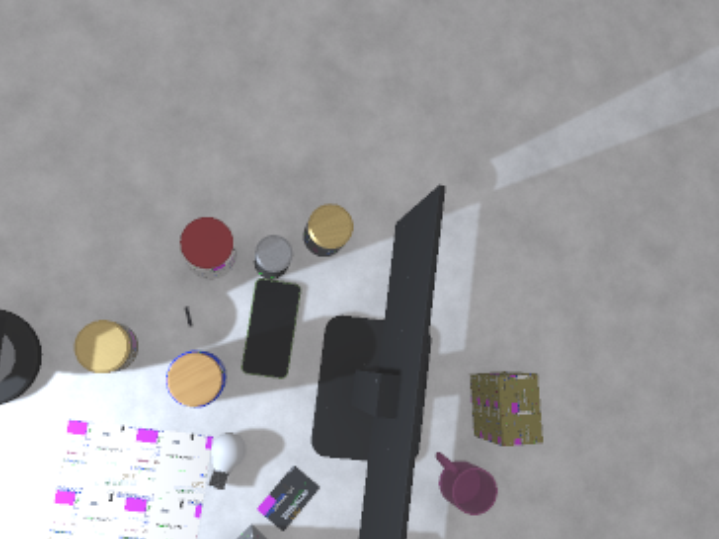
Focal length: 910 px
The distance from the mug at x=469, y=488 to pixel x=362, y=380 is 0.3m.
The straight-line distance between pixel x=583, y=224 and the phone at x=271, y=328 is 0.5m.
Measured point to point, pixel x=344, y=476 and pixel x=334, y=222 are 0.4m apart.
